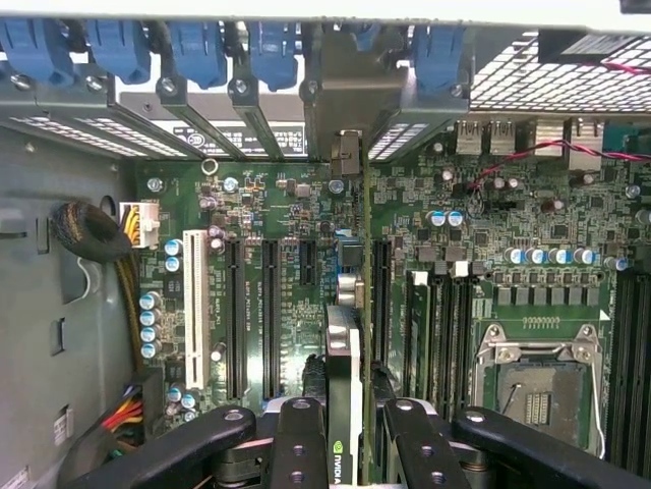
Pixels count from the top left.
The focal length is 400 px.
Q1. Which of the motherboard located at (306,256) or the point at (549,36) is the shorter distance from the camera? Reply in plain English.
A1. Of the motherboard located at (306,256) and the point at (549,36), the camera is closer to the point at (549,36).

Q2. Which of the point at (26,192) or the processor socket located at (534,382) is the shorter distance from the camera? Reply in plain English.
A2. Of the point at (26,192) and the processor socket located at (534,382), the camera is closer to the point at (26,192).

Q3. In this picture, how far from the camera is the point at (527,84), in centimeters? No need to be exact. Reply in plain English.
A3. Relative to the camera, the point at (527,84) sits at a depth of 15 cm.

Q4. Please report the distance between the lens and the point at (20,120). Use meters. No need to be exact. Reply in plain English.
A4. The point at (20,120) appears at a camera distance of 0.13 m.

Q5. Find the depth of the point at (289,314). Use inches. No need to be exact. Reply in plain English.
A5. From the viewpoint of this photo, the point at (289,314) is 9 in away.

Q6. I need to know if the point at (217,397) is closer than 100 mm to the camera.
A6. Nope.

